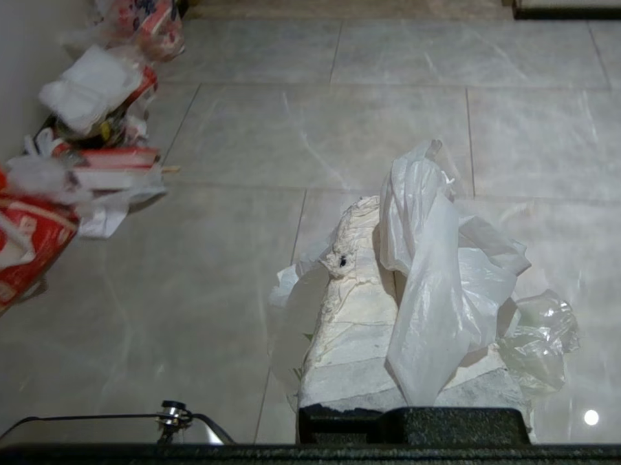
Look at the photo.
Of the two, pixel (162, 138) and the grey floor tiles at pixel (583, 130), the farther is pixel (162, 138).
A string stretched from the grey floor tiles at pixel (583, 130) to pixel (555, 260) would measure 0.427 metres.
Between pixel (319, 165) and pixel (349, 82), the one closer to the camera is pixel (319, 165).
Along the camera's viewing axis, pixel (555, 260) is 0.839 metres out.
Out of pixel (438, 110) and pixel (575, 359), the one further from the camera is pixel (438, 110).
